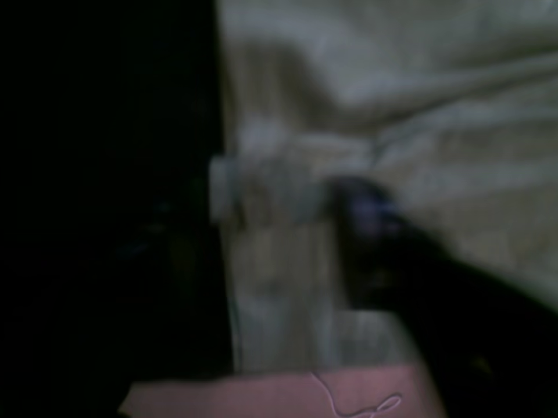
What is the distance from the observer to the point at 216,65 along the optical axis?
13.8cm

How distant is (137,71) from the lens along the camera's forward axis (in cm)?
13.9

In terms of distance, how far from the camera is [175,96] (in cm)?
14.2

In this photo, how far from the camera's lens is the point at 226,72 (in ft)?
0.434

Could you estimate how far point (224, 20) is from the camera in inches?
5.32

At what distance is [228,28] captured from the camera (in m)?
0.135
